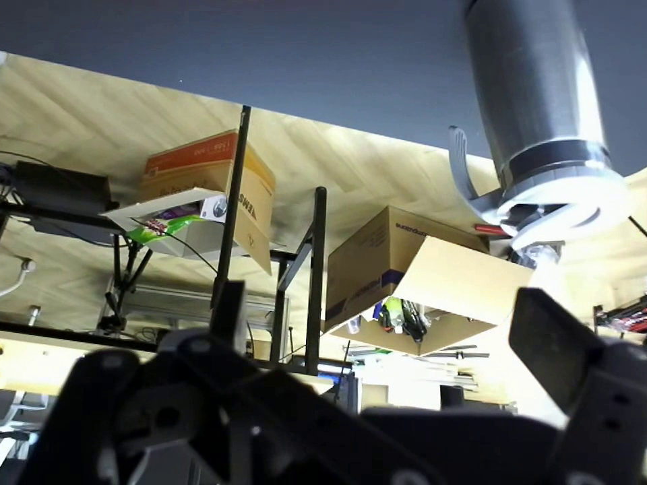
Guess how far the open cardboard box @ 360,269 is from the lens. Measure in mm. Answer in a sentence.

The camera sees the open cardboard box @ 360,269 at a depth of 2177 mm.

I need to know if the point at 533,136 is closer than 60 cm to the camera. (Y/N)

Y

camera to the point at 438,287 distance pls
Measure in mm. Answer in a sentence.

The estimated depth of the point at 438,287 from the camera is 1941 mm.

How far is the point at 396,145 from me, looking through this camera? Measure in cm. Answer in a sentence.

The point at 396,145 lies at roughly 178.5 cm from the camera.

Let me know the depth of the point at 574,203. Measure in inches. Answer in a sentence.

Along the camera's viewing axis, the point at 574,203 is 14.6 in out.

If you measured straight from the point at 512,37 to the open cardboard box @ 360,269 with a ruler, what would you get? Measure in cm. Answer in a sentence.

The open cardboard box @ 360,269 lies at a distance from the point at 512,37 of about 177.0 cm.

